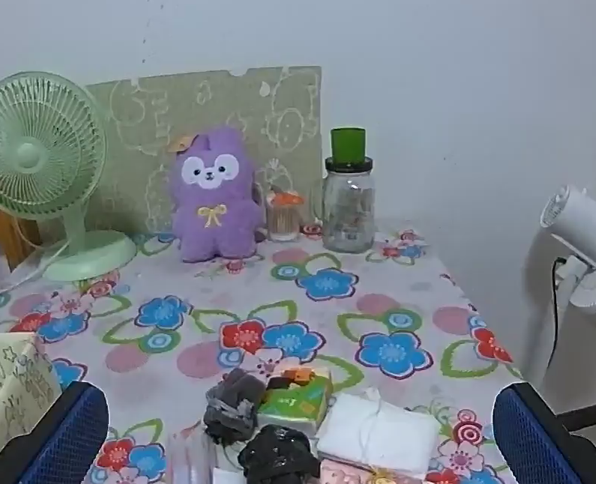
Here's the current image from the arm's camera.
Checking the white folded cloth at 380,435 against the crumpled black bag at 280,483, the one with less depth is the crumpled black bag.
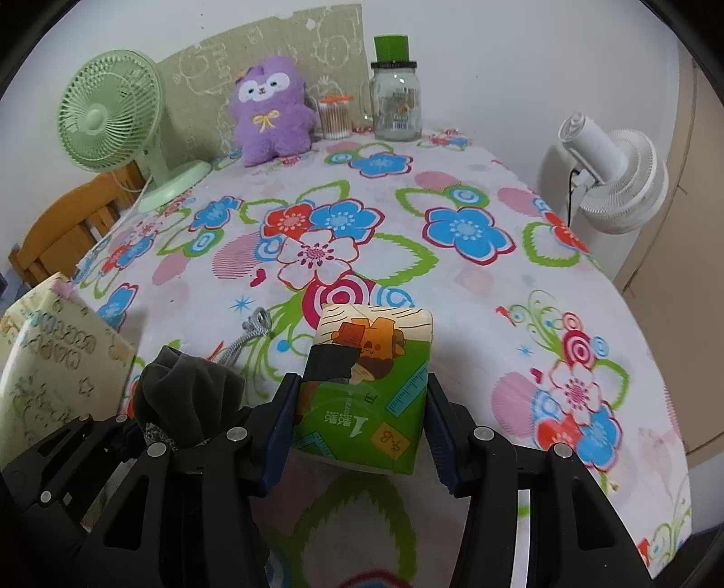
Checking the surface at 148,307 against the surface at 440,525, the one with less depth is the surface at 440,525.
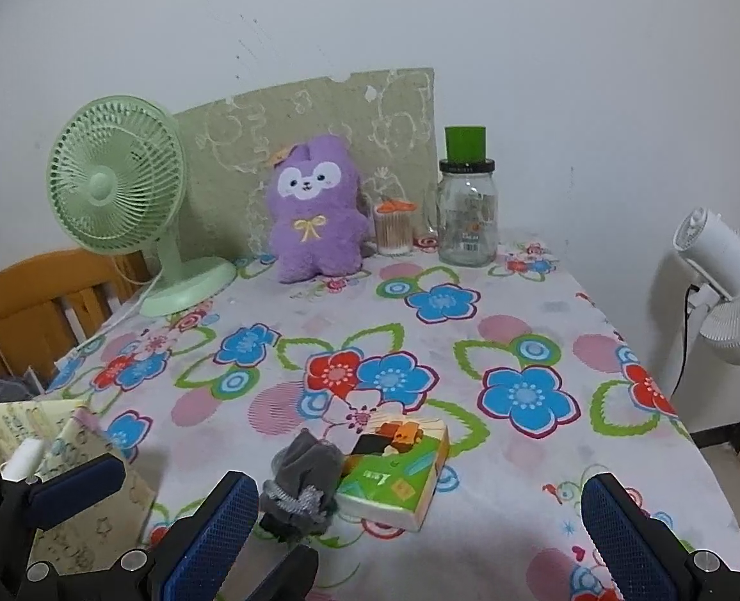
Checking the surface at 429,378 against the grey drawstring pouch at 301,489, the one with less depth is the grey drawstring pouch at 301,489.
